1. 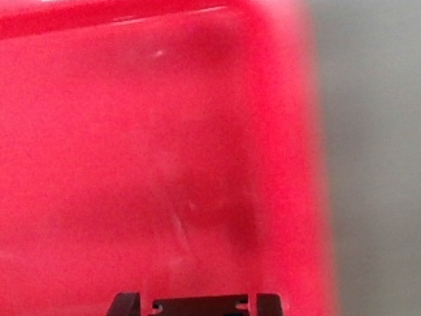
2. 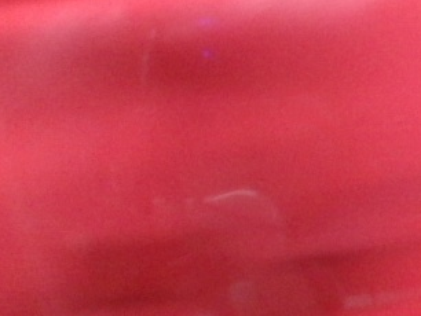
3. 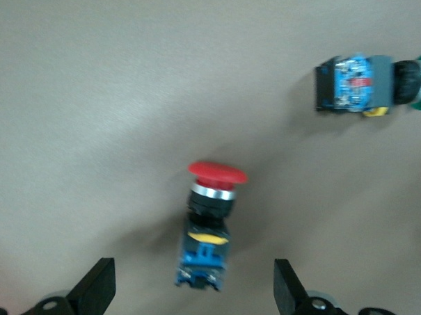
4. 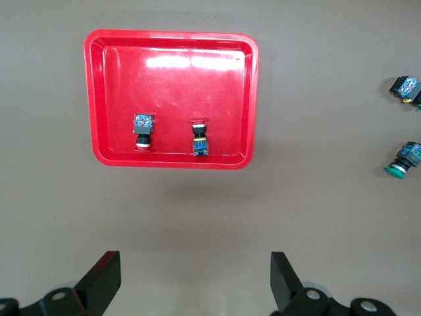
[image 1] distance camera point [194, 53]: Looking through the camera, point [194, 53] is about 0.236 meters away.
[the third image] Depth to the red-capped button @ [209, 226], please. Judging by eye, the red-capped button @ [209, 226] is 0.168 meters from the camera.
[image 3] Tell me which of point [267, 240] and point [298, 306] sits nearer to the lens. In the comparison between point [267, 240] and point [298, 306], the closer to the camera is point [298, 306].
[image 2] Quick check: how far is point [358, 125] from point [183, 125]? Taking depth into account, point [358, 125] and point [183, 125] are 0.064 meters apart.
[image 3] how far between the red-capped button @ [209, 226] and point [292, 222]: The vector from the red-capped button @ [209, 226] to point [292, 222] has a length of 0.075 meters.
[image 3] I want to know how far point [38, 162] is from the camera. The camera is separated from point [38, 162] by 0.181 meters.
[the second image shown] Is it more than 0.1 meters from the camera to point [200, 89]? Yes
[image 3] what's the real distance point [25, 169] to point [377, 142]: Straight-line distance, point [25, 169] to point [377, 142]: 0.256 meters.
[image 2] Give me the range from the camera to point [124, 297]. The range from the camera to point [124, 297] is 0.212 meters.
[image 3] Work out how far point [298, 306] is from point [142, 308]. The distance separating point [298, 306] and point [142, 308] is roughly 0.137 meters.
